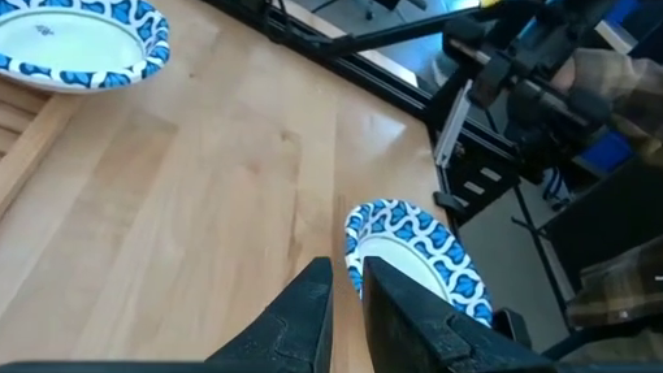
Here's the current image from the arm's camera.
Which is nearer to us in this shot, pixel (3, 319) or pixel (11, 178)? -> pixel (3, 319)
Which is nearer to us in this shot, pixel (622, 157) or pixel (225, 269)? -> pixel (225, 269)
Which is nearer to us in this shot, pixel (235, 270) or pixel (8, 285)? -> pixel (8, 285)
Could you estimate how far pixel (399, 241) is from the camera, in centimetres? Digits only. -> 49.2
